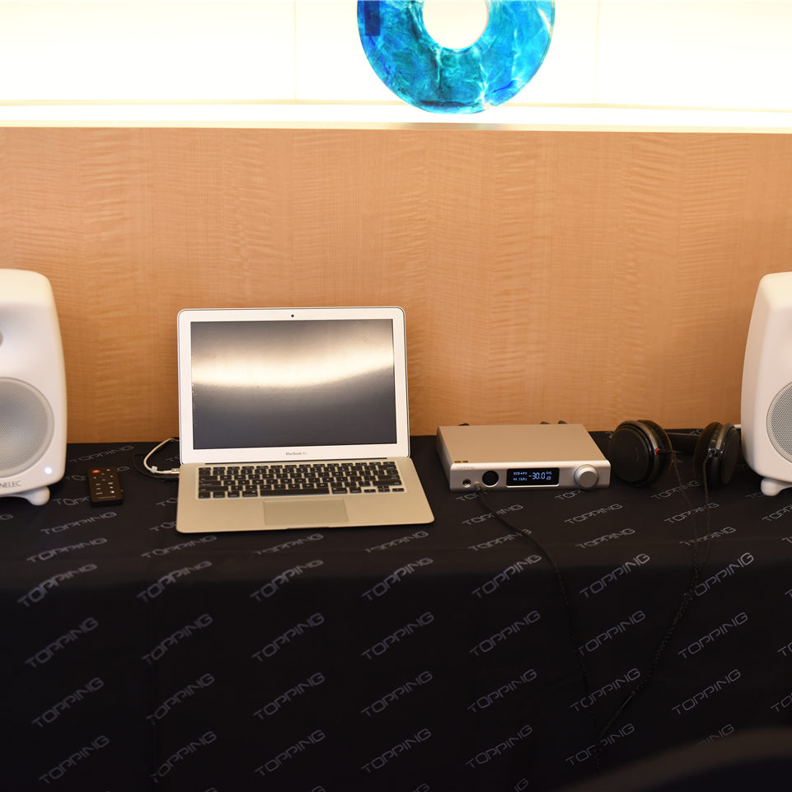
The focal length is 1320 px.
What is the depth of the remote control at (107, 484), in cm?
178.9
